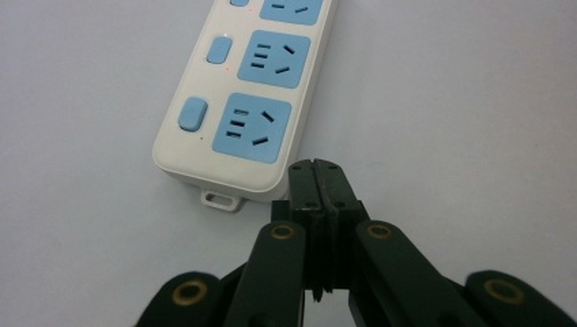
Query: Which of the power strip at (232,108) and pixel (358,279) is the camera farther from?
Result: power strip at (232,108)
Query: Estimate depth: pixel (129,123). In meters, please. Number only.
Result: 0.194
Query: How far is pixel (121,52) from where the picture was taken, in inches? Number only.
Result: 8.4
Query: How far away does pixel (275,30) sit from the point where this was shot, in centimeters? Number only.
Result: 16.8
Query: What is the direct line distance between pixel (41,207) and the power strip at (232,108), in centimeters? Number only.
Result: 13.7
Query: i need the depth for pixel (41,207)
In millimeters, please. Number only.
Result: 180
